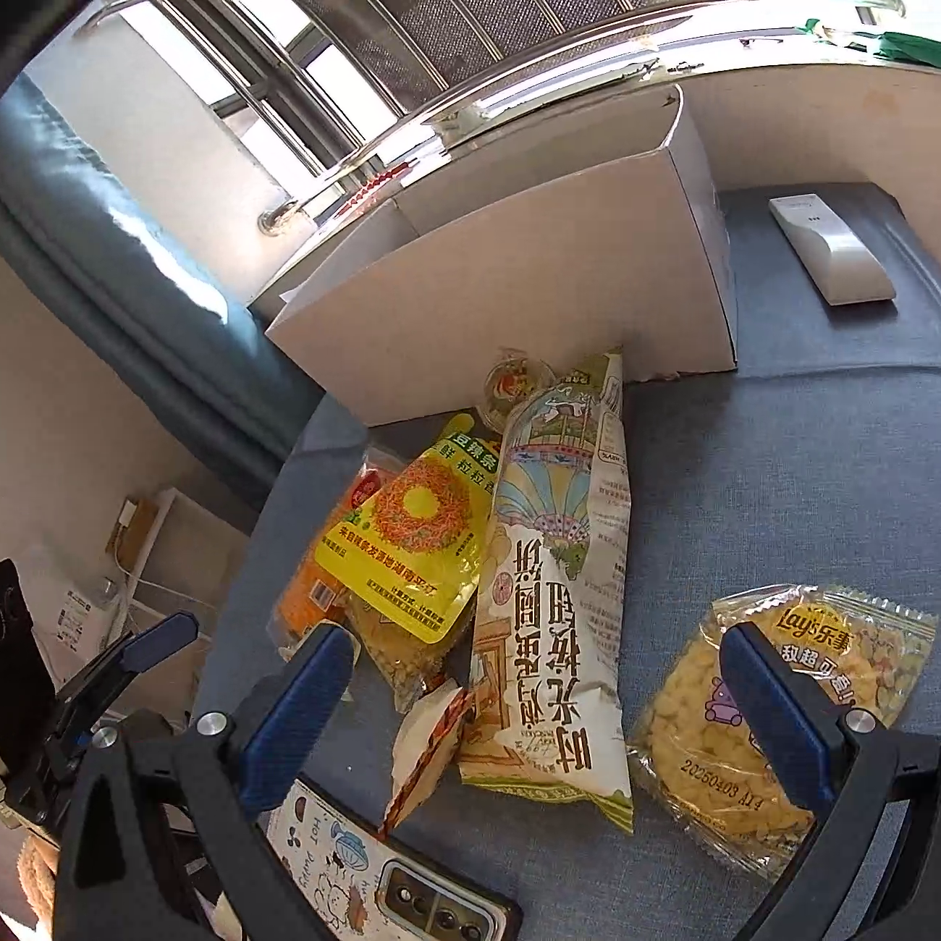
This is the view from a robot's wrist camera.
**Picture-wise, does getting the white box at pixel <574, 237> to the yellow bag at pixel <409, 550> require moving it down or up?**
down

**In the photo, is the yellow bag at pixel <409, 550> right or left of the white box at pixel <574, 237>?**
left

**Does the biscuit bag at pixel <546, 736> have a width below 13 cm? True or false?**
true

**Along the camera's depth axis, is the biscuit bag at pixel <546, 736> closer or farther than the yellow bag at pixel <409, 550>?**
closer

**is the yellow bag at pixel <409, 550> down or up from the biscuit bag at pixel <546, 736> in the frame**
up

